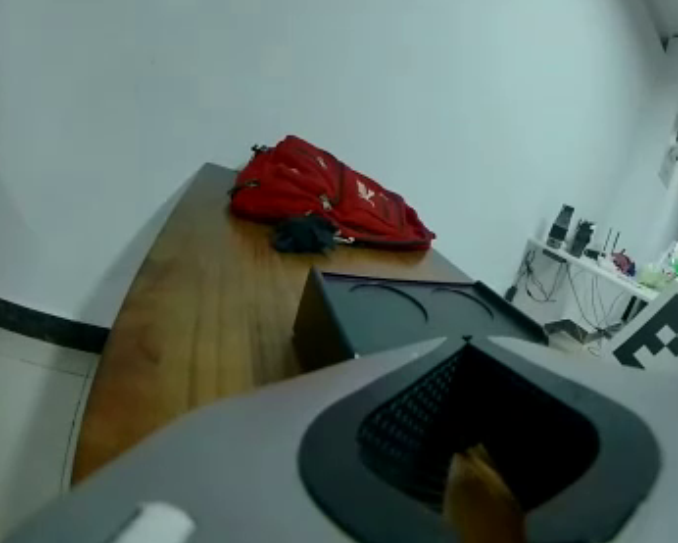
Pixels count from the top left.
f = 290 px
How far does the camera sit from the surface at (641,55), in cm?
96.1

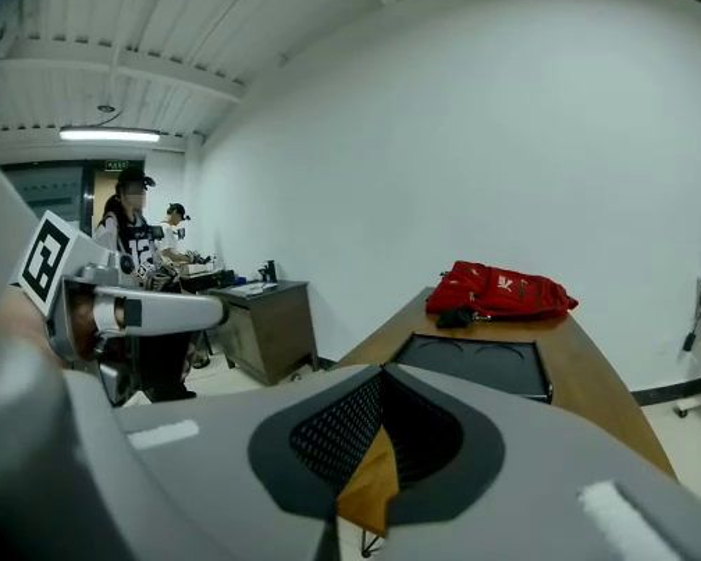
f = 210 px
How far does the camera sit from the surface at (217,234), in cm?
246.8

